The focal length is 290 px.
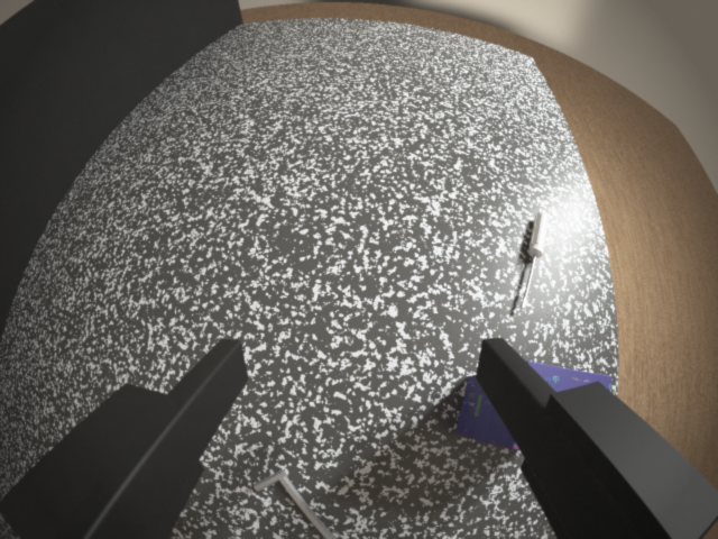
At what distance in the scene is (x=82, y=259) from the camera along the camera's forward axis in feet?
0.891

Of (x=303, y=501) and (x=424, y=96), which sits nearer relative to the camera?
(x=303, y=501)

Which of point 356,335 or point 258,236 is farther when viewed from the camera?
point 258,236

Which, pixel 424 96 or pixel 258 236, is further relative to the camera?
pixel 424 96

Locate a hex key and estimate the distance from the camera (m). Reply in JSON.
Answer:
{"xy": [296, 498], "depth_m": 0.175}

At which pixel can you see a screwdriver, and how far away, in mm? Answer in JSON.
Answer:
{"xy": [536, 246], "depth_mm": 263}

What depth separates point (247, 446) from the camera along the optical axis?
0.648 feet

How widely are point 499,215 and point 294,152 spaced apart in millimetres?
260

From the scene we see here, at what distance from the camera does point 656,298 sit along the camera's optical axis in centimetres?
97.8

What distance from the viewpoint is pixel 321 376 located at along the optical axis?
22.6 cm

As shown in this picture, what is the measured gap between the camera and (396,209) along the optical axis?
11.74 inches

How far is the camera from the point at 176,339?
23.5 centimetres

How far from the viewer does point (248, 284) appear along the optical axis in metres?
0.261

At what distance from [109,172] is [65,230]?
0.127 metres

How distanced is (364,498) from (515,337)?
196 millimetres

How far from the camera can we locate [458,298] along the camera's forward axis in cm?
25.6

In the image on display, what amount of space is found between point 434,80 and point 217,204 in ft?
1.384

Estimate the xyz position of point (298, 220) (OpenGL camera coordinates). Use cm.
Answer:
(-6.2, 5.1, -29.1)

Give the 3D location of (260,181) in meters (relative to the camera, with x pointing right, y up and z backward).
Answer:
(-0.116, 0.104, -0.316)
